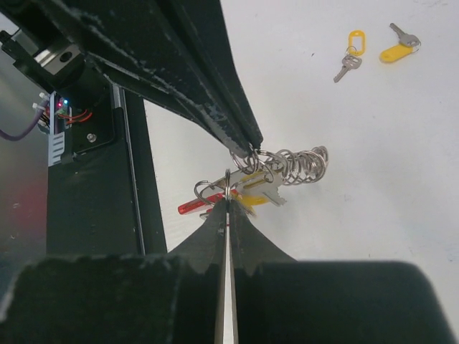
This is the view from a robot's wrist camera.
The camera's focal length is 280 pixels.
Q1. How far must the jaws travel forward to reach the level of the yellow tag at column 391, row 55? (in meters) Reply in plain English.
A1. The remaining forward travel before the fingers are even with the yellow tag at column 391, row 55 is 0.297 meters.

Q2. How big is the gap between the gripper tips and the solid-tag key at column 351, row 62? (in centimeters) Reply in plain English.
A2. Distance from the claw tips to the solid-tag key at column 351, row 62 is estimated at 35.6 centimeters.

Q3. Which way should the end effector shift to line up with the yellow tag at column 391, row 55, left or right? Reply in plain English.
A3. To line up with the yellow tag at column 391, row 55, the gripper must shift right.

